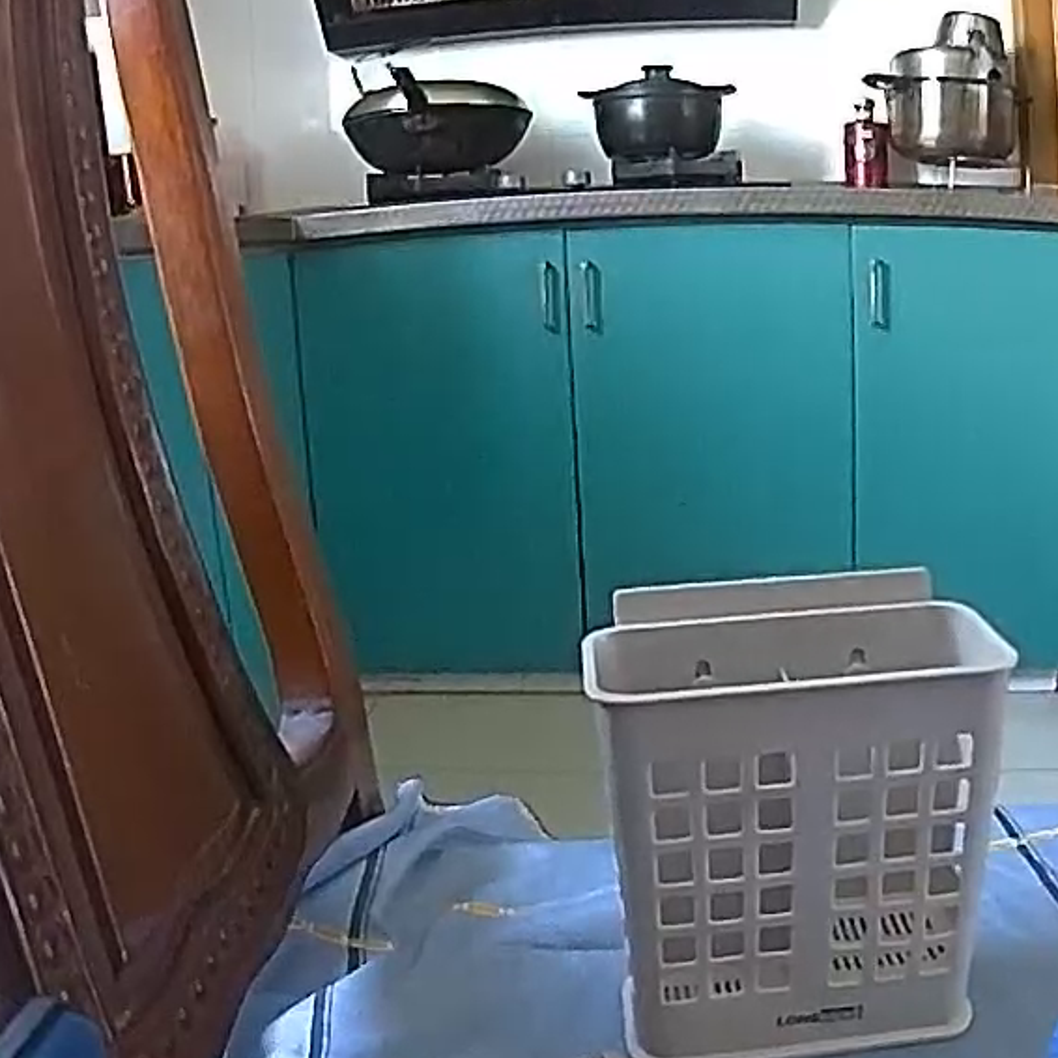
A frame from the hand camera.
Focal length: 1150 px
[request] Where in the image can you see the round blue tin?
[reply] This image doesn't seem to have a round blue tin in it.
